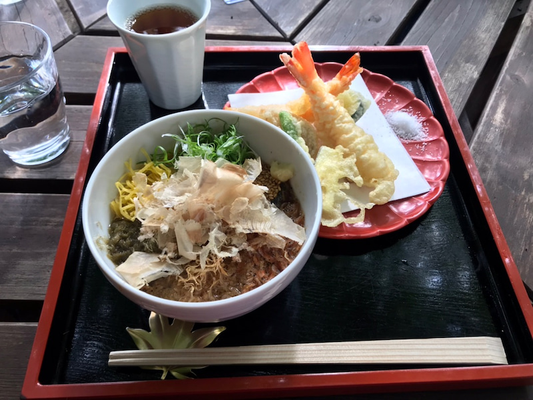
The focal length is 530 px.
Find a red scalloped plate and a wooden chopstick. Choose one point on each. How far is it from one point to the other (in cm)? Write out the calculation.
Red scalloped plate: at (418, 151), depth ≈ 38.6 cm
Wooden chopstick: at (329, 353), depth ≈ 29.0 cm
Difference in the image plane ≈ 14.1 cm
Depth difference = 38.6 - 29.0 = 9.6 cm
Straight-line distance = √(difference in the image plane² + depth difference²) = √(14.1² + 9.6²) = 17.1 cm
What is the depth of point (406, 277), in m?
0.326
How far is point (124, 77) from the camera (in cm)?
42.6
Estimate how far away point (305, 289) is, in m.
0.320
